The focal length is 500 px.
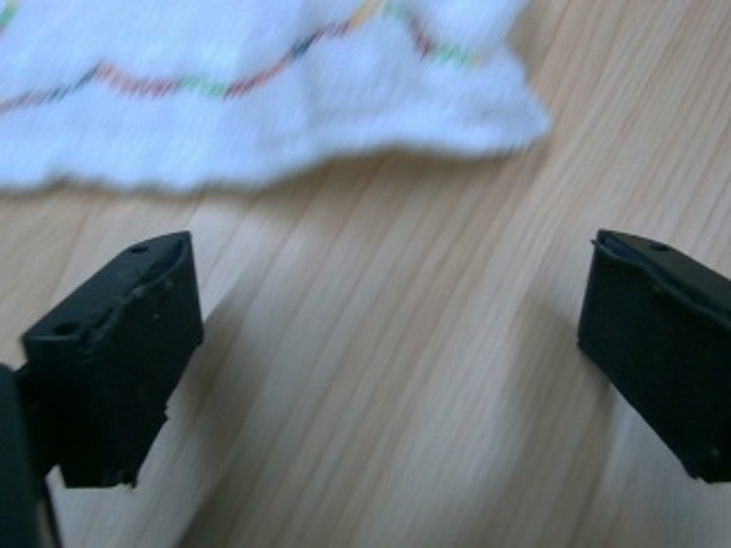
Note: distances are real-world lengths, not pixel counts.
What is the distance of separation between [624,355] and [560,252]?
34 mm

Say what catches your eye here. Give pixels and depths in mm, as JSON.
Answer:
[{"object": "white cloth", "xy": [195, 94], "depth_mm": 124}]

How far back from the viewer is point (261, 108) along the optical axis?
120 mm

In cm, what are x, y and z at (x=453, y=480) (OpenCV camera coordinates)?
(1.6, 3.7, 9.0)

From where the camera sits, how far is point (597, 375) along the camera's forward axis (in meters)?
0.10

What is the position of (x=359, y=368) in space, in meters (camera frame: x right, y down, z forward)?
(-0.001, 0.019, 0.098)

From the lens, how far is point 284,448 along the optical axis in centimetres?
9.1

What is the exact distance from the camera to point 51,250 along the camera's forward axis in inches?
4.22

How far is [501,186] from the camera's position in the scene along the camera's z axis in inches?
4.57

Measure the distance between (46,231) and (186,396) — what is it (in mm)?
51

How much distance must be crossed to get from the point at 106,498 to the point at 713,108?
164 millimetres

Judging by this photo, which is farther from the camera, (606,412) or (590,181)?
(590,181)

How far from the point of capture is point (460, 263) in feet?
0.35

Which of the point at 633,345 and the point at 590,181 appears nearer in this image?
the point at 633,345

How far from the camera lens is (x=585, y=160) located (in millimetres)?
120

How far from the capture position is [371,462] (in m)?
0.09

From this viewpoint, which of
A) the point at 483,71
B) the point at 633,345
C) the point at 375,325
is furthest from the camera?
the point at 483,71

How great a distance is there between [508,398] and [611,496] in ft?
0.08
